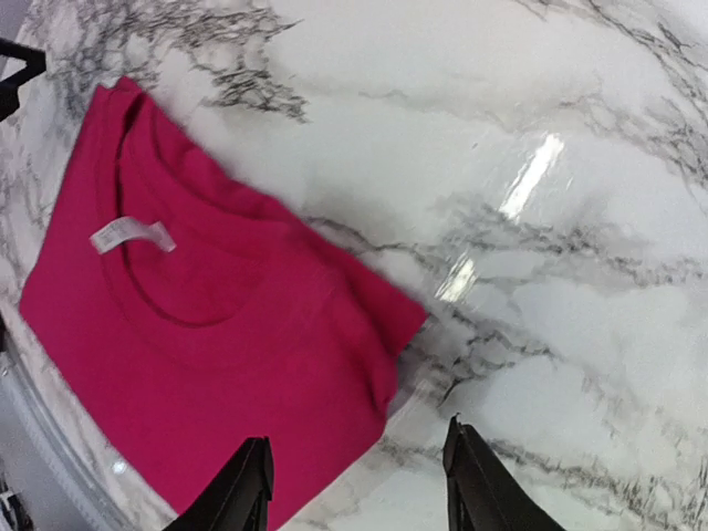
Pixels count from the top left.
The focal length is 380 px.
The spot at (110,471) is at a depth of 26.9 cm.
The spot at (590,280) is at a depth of 13.0 cm.
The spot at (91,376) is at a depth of 22.1 cm.
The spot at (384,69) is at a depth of 15.5 cm.
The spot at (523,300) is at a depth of 14.1 cm.
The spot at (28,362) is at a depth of 32.4 cm.
